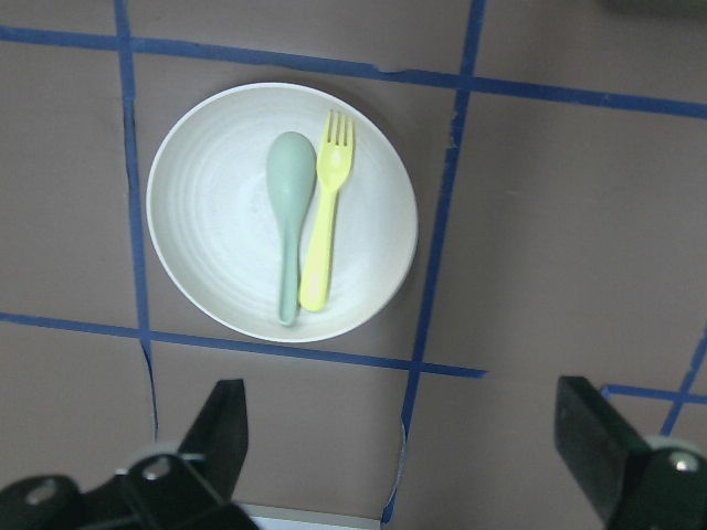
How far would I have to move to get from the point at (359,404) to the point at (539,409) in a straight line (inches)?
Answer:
Just about 6.4 in.
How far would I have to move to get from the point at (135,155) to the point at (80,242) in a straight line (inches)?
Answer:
Just about 3.6 in.
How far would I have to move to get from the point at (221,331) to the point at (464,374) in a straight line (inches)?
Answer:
Just about 8.5 in.
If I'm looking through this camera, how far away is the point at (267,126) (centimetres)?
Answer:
37.2 cm or so.
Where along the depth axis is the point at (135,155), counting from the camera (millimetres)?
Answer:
388 mm, roughly.
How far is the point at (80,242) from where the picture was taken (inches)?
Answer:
I'd say 16.4 in.
